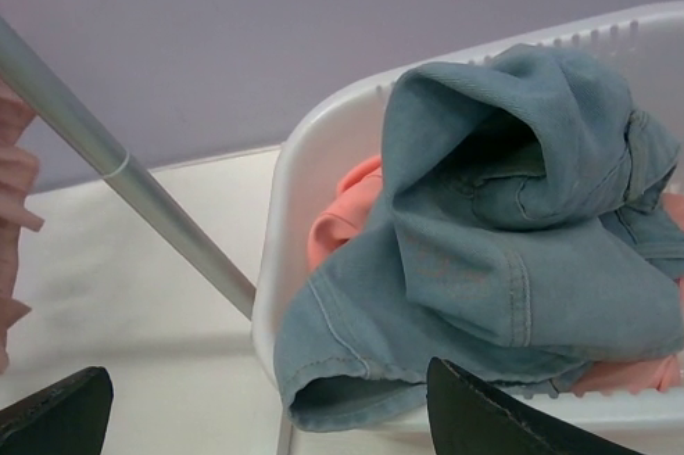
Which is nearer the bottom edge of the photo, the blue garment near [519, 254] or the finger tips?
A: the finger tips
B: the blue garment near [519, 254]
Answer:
A
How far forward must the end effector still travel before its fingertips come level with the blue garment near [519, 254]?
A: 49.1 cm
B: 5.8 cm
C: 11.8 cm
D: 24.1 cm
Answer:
C
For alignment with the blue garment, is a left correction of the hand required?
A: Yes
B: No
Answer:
B
